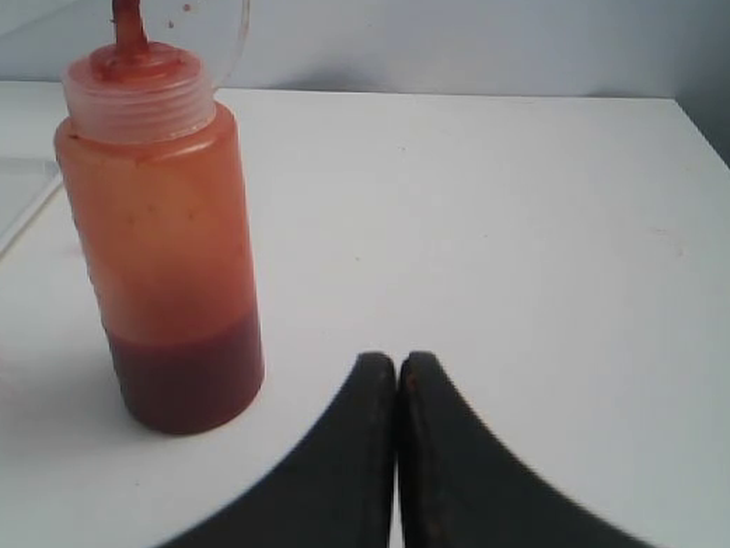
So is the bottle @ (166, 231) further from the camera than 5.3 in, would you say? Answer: yes
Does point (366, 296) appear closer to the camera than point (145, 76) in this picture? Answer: no
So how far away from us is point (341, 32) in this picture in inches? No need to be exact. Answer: about 27 in
